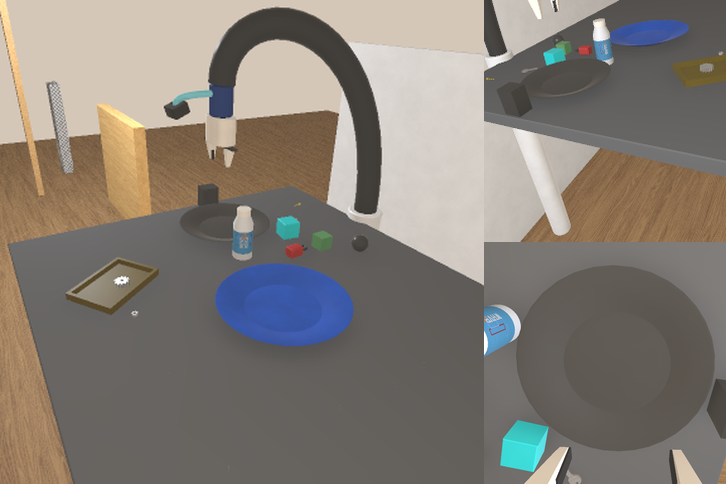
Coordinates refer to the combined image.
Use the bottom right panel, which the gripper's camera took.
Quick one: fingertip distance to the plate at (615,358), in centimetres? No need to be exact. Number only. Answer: 16
